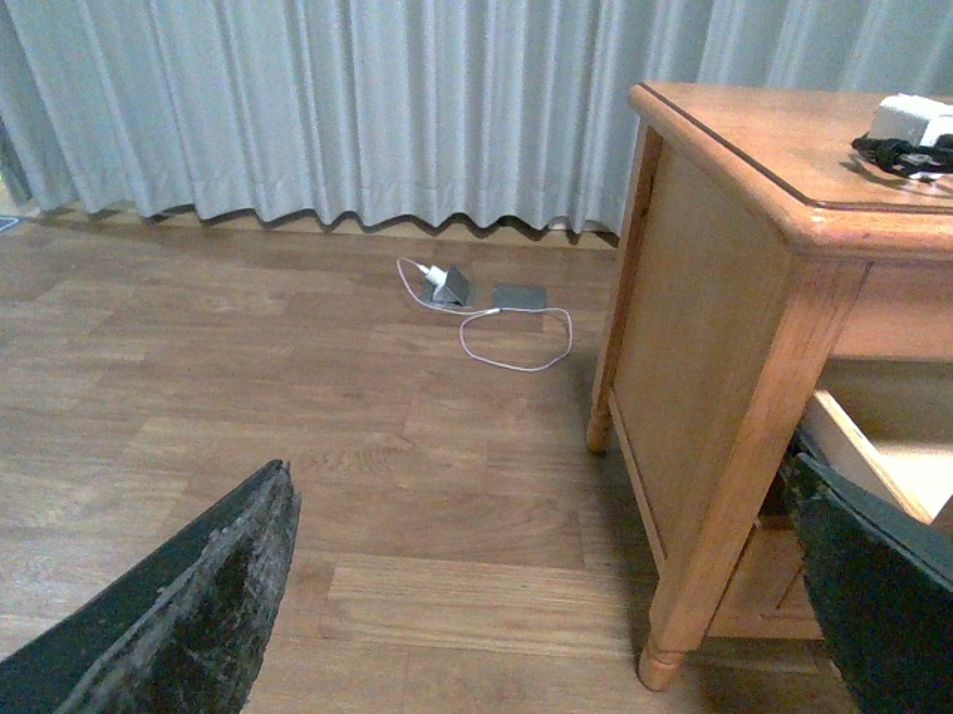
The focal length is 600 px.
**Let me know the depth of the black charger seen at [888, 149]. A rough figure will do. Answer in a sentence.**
Looking through the camera, the black charger seen at [888, 149] is about 32 cm away.

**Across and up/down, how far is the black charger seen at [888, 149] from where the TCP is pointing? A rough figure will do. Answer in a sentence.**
For a straight-on approach to the black charger seen at [888, 149], shift the end effector 22 cm right and 1 cm up.

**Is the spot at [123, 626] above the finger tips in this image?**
No.

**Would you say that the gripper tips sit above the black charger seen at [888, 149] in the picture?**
No.

